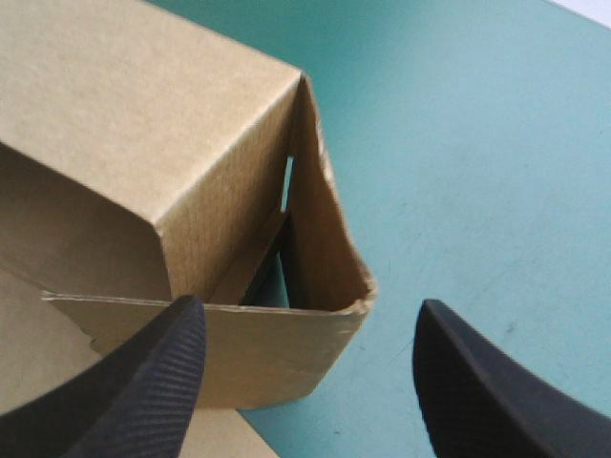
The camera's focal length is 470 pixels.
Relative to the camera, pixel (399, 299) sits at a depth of 34.5 cm.
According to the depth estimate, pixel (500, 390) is 7.9 cm from the camera.
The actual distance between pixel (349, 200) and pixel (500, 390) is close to 30.1 cm.
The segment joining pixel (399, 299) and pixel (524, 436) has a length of 28.4 cm.
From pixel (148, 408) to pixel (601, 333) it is 36.3 cm.
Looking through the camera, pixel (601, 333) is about 34.6 cm away.
